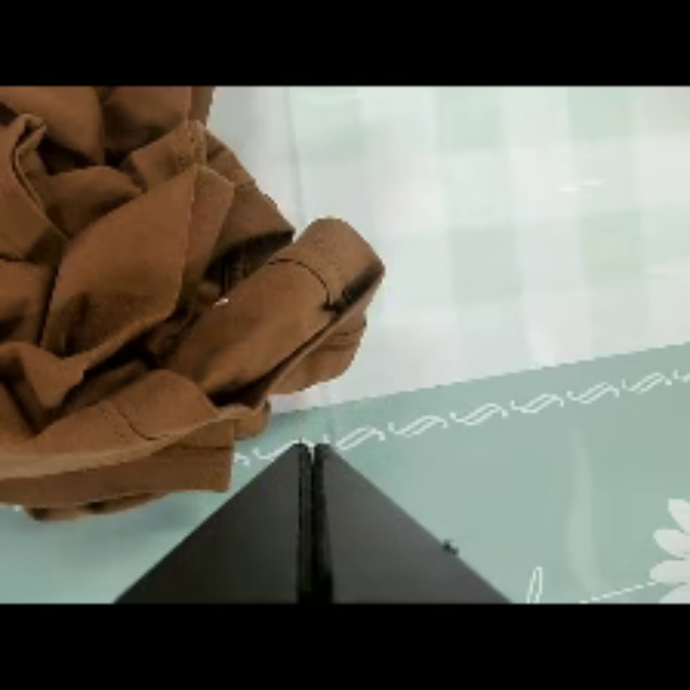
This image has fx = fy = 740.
<question>Would you say point x=291, y=214 sits under 0.2 m away from the camera? Reply YES or NO.</question>
<answer>NO</answer>
<question>Would you say point x=442, y=247 sits under 0.83 m away from the camera? Reply YES or NO.</question>
<answer>YES</answer>
<question>Would you say point x=35, y=509 sits under 0.6 m away from the camera? Reply YES or NO.</question>
<answer>YES</answer>
<question>Would you say point x=93, y=164 sits under 0.7 m away from the camera? Reply YES or NO.</question>
<answer>YES</answer>
<question>Would you say point x=189, y=192 sits under 0.1 m away from the camera? Reply YES or NO.</question>
<answer>NO</answer>
<question>Would you say point x=488, y=278 sits under 0.5 m away from the camera? Reply YES or NO.</question>
<answer>YES</answer>
<question>Estimate the camera's range to point x=121, y=272. Use metres. No need to be exact.</question>
<answer>The distance from the camera to point x=121, y=272 is 0.28 m.</answer>
